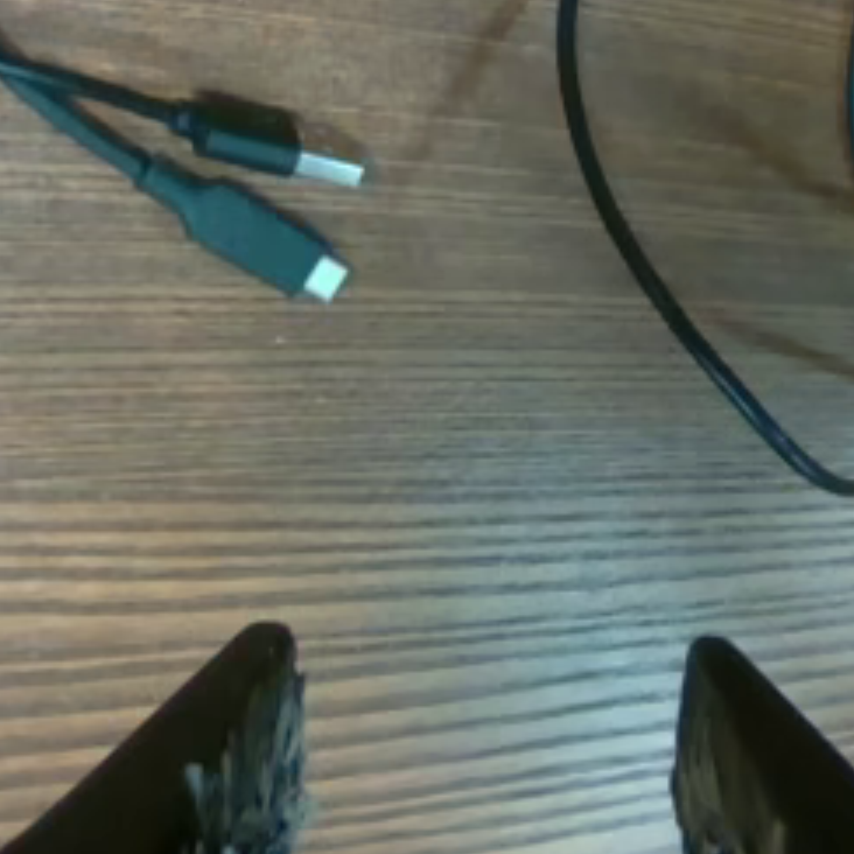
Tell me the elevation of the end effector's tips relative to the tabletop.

I'd estimate 124 mm.

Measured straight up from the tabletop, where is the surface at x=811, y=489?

Its height is 0 mm.

